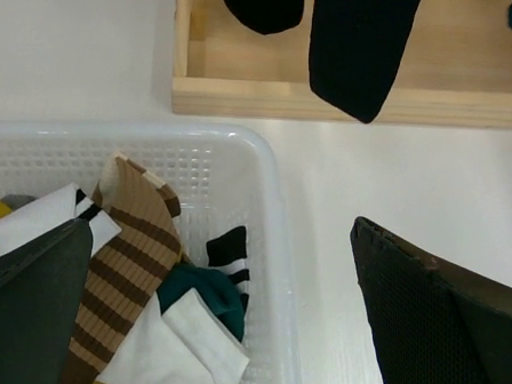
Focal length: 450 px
> By how much should the gripper move forward to bring its tips level with the basket near (271, 241)? (Unit: cm) A rough figure will do. Leave out the unit.
9
> how far ahead along the gripper direction is the black socks near (362, 0)
(Unit: cm) A rough figure will do. Leave out the unit.
19
> Which way is the black socks near (362, 0) from the gripper, left or right?
right
